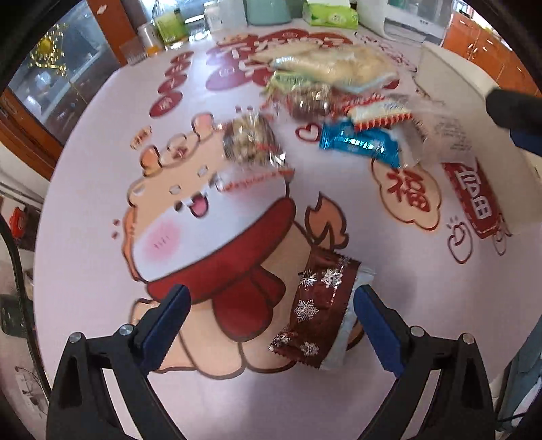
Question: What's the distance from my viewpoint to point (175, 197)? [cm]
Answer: 18.0

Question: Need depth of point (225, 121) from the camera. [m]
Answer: 0.207

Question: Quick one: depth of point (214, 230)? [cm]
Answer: 16.5

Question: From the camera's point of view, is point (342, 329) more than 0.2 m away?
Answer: No.

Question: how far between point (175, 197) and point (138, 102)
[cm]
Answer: 24.8

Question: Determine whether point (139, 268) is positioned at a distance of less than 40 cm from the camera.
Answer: Yes.

